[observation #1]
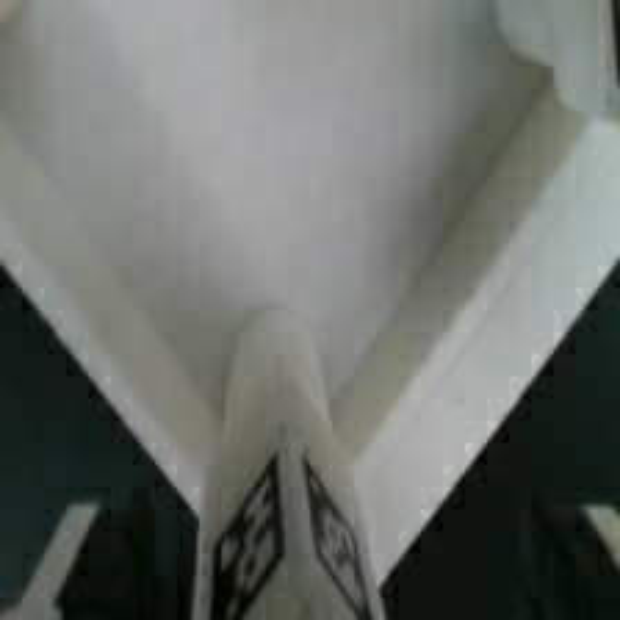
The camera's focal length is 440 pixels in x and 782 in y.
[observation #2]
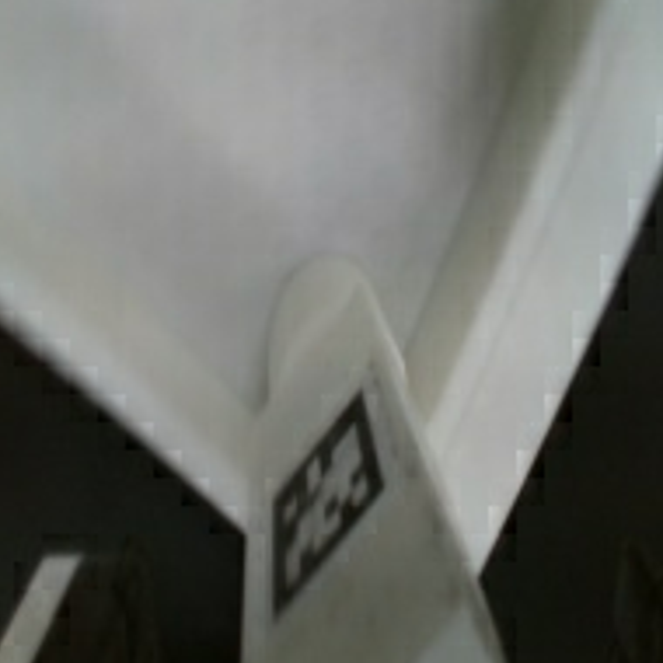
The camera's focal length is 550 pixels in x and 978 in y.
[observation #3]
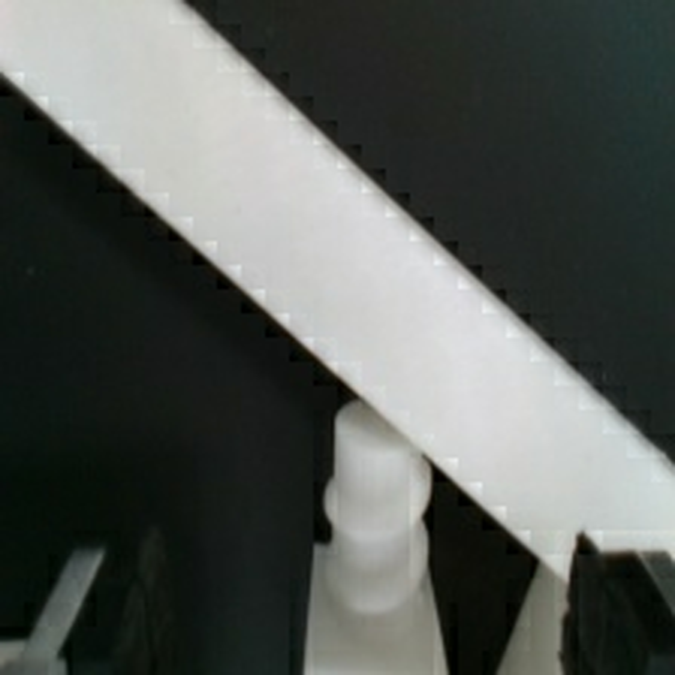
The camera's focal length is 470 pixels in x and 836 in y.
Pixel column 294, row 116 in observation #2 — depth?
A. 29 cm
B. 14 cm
B
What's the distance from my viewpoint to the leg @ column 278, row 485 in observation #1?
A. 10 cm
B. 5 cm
A
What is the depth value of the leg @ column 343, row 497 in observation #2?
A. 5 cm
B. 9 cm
B
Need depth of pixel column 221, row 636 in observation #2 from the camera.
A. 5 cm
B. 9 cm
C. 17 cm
C
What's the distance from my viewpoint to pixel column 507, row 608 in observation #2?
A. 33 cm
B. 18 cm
B
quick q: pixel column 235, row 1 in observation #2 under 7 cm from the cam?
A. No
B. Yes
A
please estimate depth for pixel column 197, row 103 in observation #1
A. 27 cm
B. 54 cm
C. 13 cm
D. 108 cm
C
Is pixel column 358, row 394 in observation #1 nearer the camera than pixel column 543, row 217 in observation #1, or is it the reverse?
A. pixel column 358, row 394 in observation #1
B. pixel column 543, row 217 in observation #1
B
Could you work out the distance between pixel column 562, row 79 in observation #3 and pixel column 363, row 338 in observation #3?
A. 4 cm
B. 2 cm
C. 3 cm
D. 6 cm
D
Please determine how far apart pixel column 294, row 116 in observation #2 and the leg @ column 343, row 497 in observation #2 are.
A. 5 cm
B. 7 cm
B
